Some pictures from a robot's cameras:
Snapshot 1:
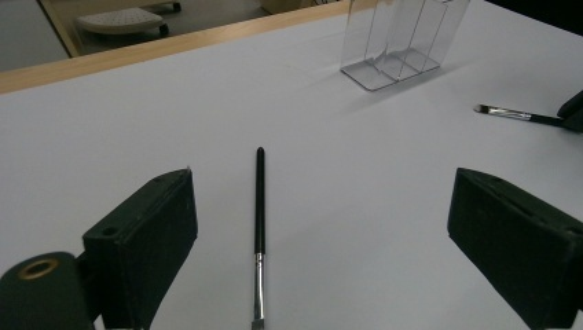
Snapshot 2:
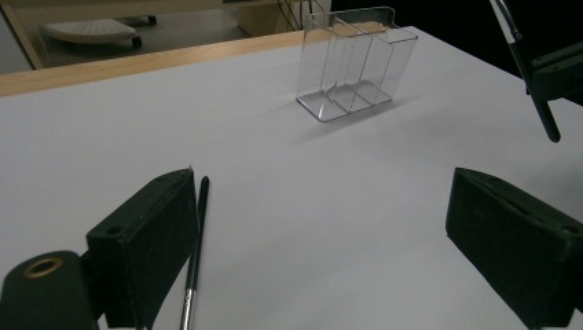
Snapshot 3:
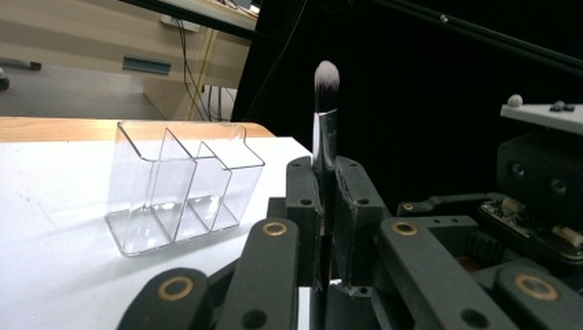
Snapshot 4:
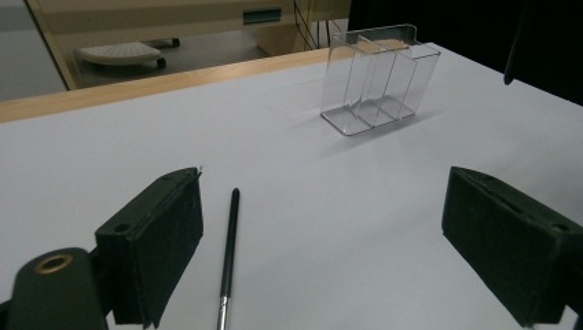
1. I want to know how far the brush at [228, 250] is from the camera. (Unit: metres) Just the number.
0.222
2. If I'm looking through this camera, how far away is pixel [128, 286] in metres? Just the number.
0.063
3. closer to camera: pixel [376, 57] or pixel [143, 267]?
pixel [143, 267]
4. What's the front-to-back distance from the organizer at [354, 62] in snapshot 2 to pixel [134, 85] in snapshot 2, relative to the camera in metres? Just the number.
0.053
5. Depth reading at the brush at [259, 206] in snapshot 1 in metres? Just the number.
0.221
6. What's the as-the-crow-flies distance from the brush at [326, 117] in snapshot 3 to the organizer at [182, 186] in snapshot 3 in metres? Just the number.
0.189
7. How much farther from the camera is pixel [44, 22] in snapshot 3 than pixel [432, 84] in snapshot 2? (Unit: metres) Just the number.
0.618
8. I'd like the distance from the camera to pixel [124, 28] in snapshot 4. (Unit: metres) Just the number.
1.219
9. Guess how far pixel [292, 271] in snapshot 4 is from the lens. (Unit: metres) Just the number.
0.218
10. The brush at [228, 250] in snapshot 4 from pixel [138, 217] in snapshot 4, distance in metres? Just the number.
0.165
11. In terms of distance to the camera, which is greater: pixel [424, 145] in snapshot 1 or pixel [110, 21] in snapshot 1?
pixel [110, 21] in snapshot 1
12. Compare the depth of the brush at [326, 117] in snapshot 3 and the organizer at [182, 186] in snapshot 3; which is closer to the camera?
brush
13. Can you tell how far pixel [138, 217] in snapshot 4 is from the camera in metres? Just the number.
0.066
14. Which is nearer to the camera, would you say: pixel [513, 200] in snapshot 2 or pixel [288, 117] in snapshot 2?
pixel [513, 200] in snapshot 2
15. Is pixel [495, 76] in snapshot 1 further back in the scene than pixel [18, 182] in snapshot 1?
yes
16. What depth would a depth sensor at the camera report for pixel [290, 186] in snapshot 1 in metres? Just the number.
0.240
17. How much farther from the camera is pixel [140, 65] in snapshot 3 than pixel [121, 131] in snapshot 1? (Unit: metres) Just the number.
1.066
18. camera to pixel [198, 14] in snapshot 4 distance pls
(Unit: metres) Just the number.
1.336
